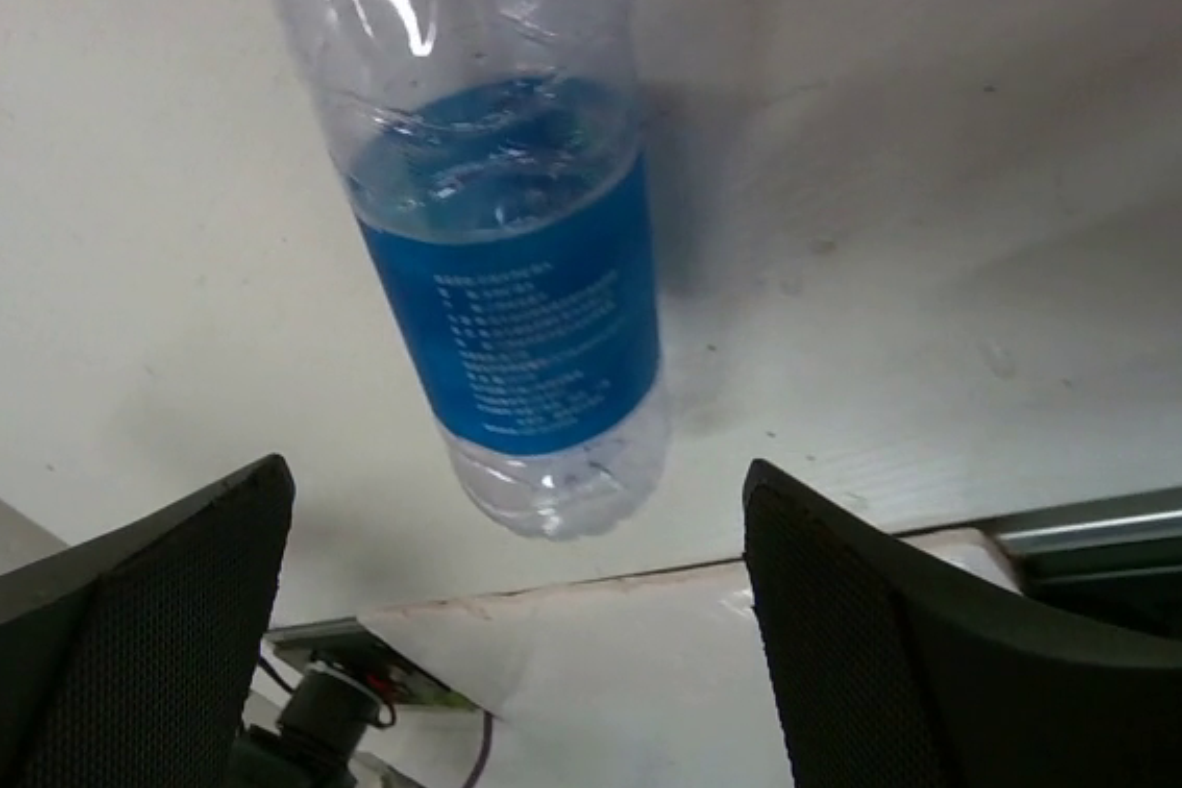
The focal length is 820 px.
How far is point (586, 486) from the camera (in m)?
0.214
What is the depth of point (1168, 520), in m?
0.216
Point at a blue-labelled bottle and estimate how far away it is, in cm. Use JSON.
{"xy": [455, 5], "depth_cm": 14.0}
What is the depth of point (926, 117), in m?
0.165
